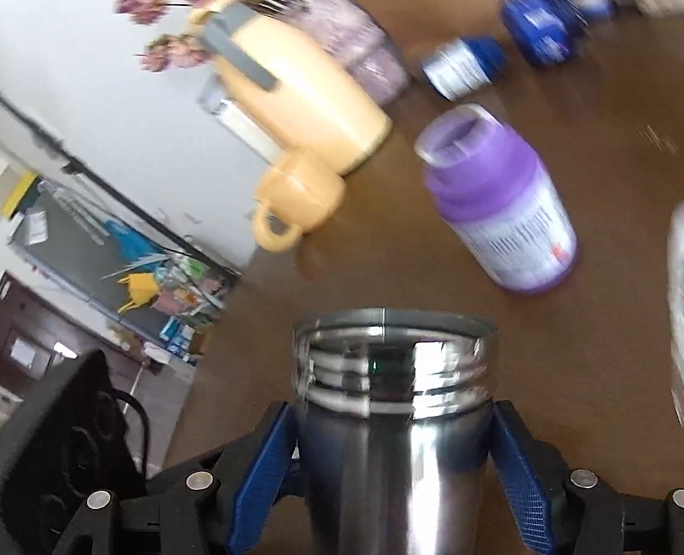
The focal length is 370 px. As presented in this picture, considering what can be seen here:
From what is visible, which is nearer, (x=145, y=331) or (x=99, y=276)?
(x=99, y=276)

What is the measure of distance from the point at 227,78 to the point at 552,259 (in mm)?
450

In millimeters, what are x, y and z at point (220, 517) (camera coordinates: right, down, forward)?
(-28, 50, 65)

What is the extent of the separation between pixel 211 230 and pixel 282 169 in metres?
1.321

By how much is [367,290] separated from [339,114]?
268 millimetres

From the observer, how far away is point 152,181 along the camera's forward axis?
4.804ft

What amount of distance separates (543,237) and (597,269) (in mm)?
42

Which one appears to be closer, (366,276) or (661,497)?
(661,497)

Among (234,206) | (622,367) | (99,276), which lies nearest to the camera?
(622,367)

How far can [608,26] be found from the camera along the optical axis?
291 mm

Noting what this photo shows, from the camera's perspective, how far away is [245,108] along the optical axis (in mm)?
467

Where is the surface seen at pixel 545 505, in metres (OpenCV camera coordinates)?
(0.042, 0.048, 0.059)

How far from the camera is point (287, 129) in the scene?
472 mm

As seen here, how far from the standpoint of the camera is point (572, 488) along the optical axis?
0.197 ft

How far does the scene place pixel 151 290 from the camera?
2.236 m

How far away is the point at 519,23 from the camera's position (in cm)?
28.5

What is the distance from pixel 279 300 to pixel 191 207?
1.326 meters

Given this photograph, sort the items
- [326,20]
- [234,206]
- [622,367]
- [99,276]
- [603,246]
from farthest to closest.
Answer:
1. [99,276]
2. [234,206]
3. [326,20]
4. [603,246]
5. [622,367]

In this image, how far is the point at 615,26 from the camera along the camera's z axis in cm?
28.3

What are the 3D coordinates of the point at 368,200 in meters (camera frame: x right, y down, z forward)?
(0.029, -0.088, 0.417)

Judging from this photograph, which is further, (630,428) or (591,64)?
(591,64)

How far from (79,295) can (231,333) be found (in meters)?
2.547

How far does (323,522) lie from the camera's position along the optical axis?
88 mm
